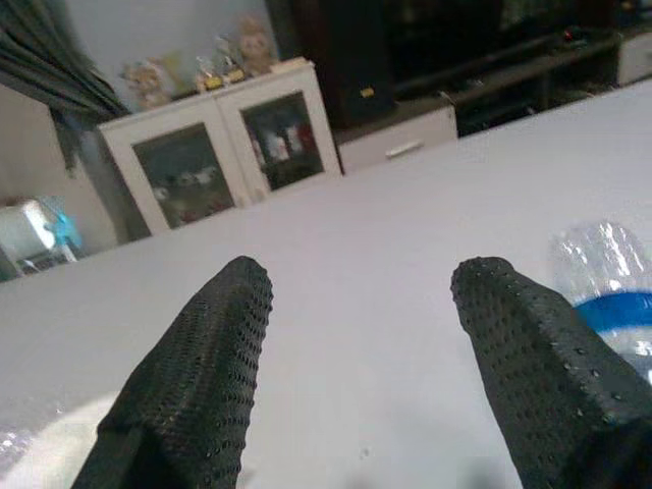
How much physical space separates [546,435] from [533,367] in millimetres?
10

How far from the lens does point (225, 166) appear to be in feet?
3.729

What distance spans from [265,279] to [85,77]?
1297 millimetres

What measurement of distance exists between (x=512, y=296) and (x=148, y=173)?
114.1 centimetres

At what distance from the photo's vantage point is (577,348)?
6.4 cm

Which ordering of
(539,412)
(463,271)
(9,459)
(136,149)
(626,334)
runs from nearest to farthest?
(539,412) < (463,271) < (626,334) < (9,459) < (136,149)

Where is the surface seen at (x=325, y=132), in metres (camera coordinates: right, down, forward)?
(-0.019, -0.320, 1.206)

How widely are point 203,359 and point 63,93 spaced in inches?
52.16

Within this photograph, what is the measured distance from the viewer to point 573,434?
6.0 cm

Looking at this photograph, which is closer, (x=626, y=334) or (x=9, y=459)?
(x=626, y=334)

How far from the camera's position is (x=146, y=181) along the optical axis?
42.17 inches

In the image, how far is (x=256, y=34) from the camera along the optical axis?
4.066 ft

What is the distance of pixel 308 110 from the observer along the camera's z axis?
3.844ft

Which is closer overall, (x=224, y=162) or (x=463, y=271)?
(x=463, y=271)

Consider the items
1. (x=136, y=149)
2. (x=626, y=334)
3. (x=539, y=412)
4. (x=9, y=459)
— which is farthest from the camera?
(x=136, y=149)

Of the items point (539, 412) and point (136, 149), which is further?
point (136, 149)

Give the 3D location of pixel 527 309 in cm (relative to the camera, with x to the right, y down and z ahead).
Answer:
(3.4, 1.2, 7.3)

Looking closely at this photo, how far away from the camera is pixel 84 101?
1133mm

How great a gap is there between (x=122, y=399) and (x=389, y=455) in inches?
7.26

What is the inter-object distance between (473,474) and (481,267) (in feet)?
0.479

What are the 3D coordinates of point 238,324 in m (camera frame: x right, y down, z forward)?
(-0.017, 0.015, 0.077)

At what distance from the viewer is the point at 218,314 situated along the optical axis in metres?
0.073

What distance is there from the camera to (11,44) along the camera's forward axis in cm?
102.4
